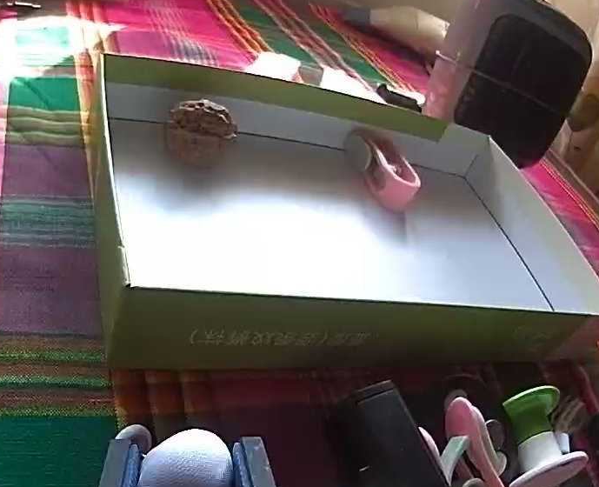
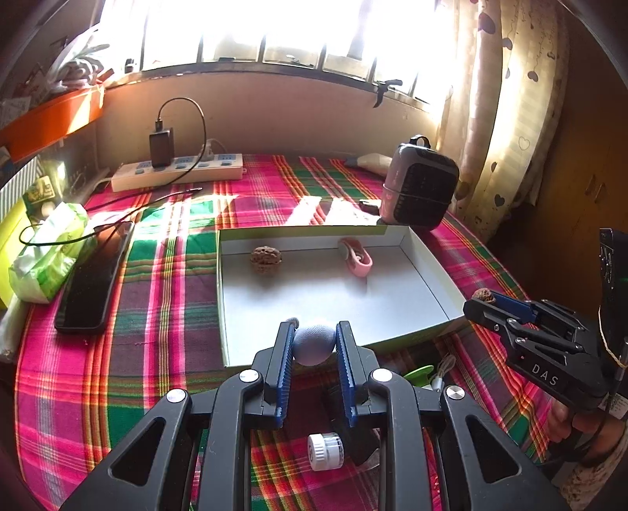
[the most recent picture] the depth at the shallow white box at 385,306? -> I'd say 9.7 inches.
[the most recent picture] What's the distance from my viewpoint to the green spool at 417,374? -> The green spool at 417,374 sits about 6.6 inches away.
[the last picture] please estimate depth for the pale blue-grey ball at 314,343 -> 4.2 inches.
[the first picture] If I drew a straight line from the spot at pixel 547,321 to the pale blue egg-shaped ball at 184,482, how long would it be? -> About 6.6 inches.
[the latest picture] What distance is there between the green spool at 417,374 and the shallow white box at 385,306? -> Roughly 3.6 inches in a straight line.
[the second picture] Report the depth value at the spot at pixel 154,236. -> It's about 10.0 inches away.
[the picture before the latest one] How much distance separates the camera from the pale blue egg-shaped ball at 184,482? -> The depth is 3.8 inches.
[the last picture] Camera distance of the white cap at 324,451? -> That's 4.6 inches.
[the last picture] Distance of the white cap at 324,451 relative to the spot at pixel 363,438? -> Somewhere around 1.1 inches.
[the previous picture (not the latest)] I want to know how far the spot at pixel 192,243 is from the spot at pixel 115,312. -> About 2.7 inches apart.
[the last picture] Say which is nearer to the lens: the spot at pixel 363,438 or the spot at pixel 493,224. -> The spot at pixel 363,438 sits closer.
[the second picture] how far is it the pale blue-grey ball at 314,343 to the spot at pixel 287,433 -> Looks like 3.7 inches.
